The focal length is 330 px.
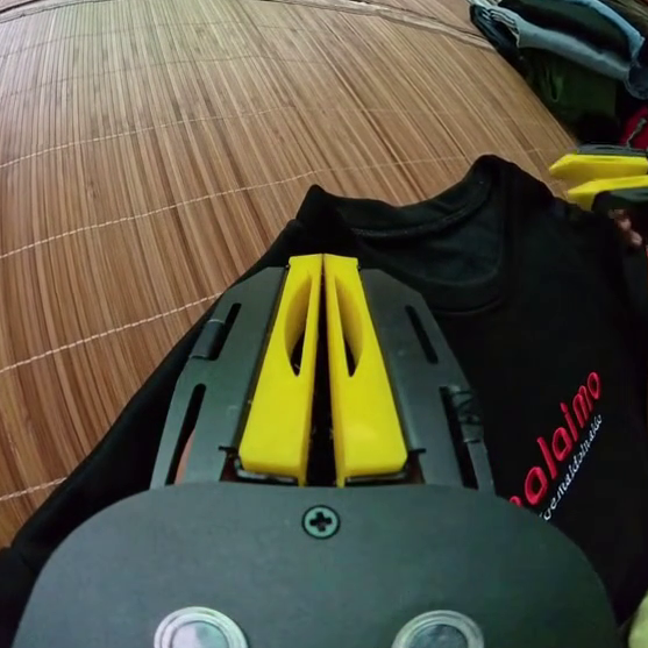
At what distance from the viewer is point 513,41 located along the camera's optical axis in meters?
0.573

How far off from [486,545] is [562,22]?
1.057m

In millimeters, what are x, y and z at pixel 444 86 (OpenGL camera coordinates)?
(197, 367, -410)

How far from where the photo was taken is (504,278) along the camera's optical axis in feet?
0.992

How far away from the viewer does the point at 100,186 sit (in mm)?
187

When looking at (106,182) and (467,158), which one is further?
(467,158)

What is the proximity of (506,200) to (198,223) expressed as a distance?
1.120 feet

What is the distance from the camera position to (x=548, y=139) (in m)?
0.537

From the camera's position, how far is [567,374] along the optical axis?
0.302 m

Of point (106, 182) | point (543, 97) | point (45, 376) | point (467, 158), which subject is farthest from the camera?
point (543, 97)

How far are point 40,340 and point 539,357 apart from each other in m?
0.406

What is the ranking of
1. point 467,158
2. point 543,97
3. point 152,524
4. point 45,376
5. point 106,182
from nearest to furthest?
point 152,524 → point 45,376 → point 106,182 → point 467,158 → point 543,97

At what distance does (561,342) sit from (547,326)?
28 millimetres

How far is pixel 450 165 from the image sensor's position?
345mm

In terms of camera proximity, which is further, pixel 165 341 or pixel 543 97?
pixel 543 97

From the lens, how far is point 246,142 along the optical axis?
0.797 feet

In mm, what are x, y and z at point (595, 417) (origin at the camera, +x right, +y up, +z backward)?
(320, -125, -311)

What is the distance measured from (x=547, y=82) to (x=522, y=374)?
2.659 ft

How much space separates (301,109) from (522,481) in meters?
0.398

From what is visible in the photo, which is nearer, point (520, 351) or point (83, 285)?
point (83, 285)

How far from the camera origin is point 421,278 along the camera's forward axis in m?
0.255

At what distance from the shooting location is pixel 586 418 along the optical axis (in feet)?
0.995

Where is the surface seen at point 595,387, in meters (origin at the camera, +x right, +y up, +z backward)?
(0.328, -0.092, -0.322)
